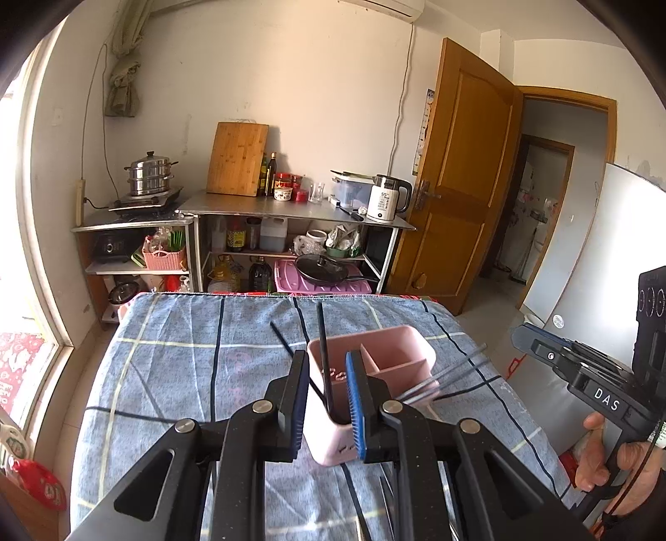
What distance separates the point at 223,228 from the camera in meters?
1.36

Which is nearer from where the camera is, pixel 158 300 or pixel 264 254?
pixel 158 300

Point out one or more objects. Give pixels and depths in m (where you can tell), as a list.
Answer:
- table stand metal shelves [291, 208]: 1.229 m
- pink divided holder [400, 354]: 0.330 m
- wooden door [458, 187]: 1.339 m
- white fridge [591, 258]

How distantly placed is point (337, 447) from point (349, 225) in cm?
140.5

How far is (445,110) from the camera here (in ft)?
3.46

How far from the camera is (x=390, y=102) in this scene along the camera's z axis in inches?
50.73

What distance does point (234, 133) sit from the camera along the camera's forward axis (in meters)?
1.18

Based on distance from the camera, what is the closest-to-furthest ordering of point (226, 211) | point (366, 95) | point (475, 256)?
point (226, 211), point (366, 95), point (475, 256)

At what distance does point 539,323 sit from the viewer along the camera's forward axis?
1943 millimetres

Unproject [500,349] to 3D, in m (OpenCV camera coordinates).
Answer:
(1.393, 0.475, 1.716)

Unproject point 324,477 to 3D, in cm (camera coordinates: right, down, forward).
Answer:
(-0.7, 22.8, 25.2)

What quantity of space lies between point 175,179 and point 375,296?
4.588 feet

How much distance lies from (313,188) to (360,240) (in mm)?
469

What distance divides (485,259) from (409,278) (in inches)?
74.78

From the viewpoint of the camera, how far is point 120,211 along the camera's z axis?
867 millimetres

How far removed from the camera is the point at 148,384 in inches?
11.83

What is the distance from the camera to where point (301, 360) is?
10.8 centimetres

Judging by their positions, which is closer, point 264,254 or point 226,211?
point 226,211
